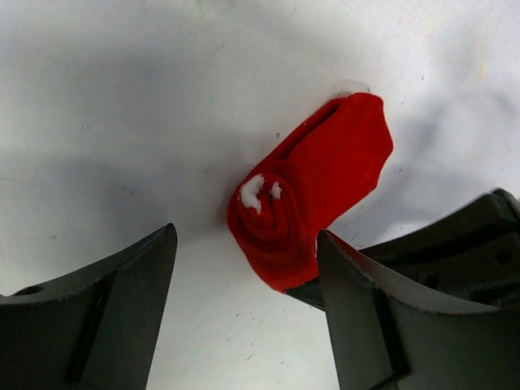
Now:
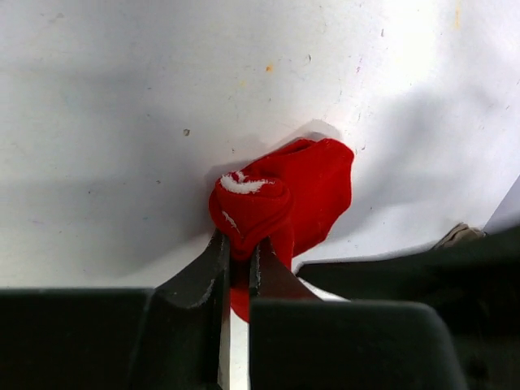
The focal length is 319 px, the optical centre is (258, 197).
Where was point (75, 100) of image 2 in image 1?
[216, 101]
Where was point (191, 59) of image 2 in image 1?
[290, 82]
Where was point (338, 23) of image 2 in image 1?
[391, 67]
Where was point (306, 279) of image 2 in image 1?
moved
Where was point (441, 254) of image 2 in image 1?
moved
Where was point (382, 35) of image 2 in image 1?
[422, 79]
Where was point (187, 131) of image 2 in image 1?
[277, 134]
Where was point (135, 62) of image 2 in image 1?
[256, 80]
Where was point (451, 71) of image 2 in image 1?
[475, 114]
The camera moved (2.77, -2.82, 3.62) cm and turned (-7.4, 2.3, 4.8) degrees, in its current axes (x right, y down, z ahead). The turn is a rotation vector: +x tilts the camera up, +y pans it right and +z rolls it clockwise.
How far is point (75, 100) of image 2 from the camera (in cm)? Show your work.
In image 1: (216, 101)
Lens distortion: small
With the camera's turn undone = (216, 101) rotated by (7.4, -2.3, -4.8) degrees = (190, 58)
Disparity in x = 190 - 75 = 115 px
Pixels from centre = 190 - 258 = -68 px
Depth = (focal length * move right - pixels from centre * move ahead) / disparity = (319 * 2.77 - (-68) * 3.62) / 115 = (883.63 - (-246.16)) / 115 = 1129.79 / 115 = 9.8 cm
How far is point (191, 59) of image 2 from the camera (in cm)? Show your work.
In image 1: (290, 82)
Lens distortion: small
With the camera's turn undone = (290, 82) rotated by (7.4, -2.3, -4.8) degrees = (267, 31)
Disparity in x = 267 - 191 = 76 px
Pixels from centre = 267 - 258 = 9 px
Depth = (focal length * move right - pixels from centre * move ahead) / disparity = (319 * 2.77 - 9 * 3.62) / 76 = (883.63 - 32.58) / 76 = 851.05 / 76 = 11.2 cm
